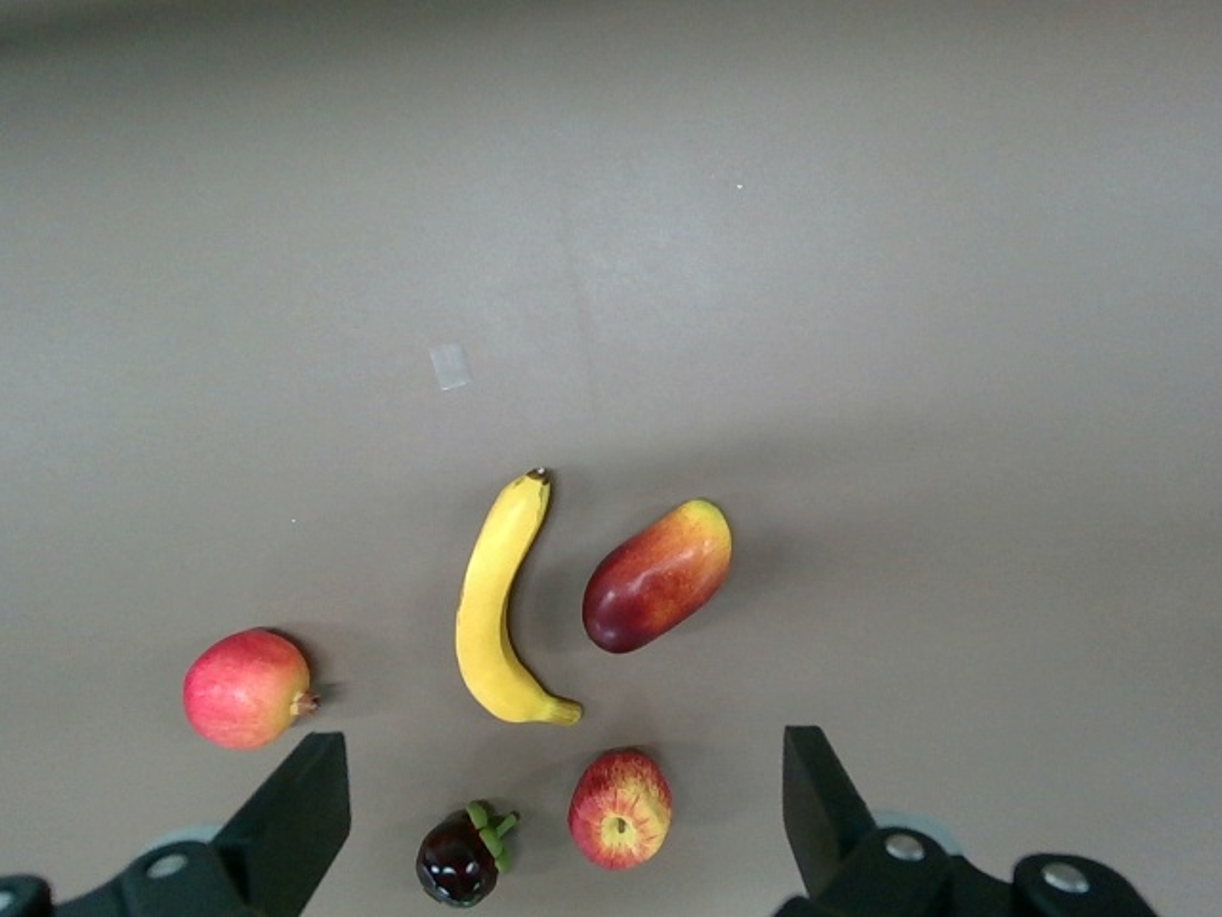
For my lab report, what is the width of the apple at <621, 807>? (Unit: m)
0.067
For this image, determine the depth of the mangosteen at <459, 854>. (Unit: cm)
52.7
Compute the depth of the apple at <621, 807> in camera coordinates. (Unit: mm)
499
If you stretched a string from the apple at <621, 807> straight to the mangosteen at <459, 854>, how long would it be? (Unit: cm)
12.9
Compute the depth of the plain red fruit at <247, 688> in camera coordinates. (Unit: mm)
489
